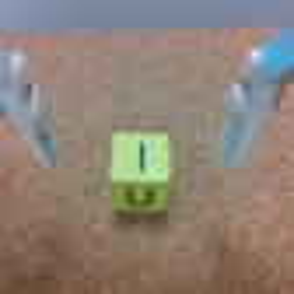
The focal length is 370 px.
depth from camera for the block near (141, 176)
20.6 centimetres
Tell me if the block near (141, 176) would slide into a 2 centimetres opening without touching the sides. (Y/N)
N
